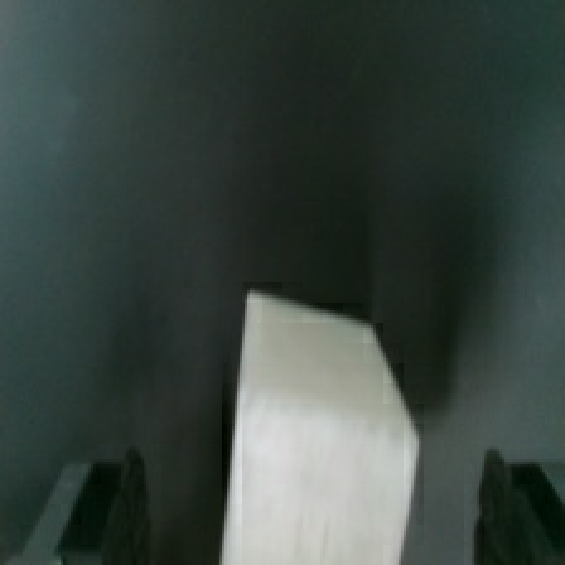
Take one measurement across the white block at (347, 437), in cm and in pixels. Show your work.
Real size ~ 3.0 cm
Edge pixels: (235, 427), (416, 444)
Apparent size = sqrt((416 - 235)**2 + (444 - 427)**2) = 182 px
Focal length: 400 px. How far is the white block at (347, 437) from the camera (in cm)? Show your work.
Depth = focal length * real size / apparent size = 400 * 3.0 / 182 = 6.6 cm
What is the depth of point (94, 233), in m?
0.09
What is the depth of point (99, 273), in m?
0.09
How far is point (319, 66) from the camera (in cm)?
8.6
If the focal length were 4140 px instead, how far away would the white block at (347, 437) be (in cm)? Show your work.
Depth = focal length * real size / apparent size = 4140 * 3.0 / 182 = 68.2 cm
